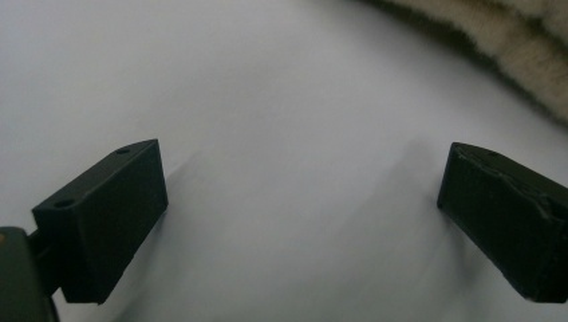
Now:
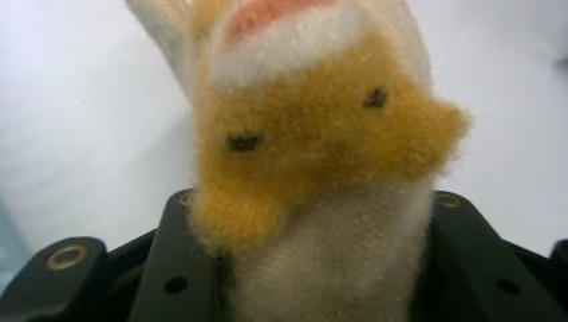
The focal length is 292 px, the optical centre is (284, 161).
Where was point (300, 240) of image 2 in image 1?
out of view
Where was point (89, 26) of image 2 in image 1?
out of view
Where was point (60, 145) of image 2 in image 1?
out of view
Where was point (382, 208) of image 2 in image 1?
out of view
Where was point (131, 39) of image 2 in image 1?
out of view
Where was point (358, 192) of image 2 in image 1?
out of view
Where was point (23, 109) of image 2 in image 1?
out of view
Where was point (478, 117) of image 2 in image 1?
out of view
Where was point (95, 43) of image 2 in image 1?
out of view
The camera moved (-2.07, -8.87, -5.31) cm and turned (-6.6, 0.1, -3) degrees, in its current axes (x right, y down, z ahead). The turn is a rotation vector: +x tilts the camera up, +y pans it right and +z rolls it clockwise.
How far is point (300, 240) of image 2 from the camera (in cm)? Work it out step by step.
In image 1: out of view, so can't triangulate
Depth ≈ 5.8 cm
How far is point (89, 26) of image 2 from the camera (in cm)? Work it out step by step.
In image 1: out of view, so can't triangulate
Depth ≈ 20.2 cm
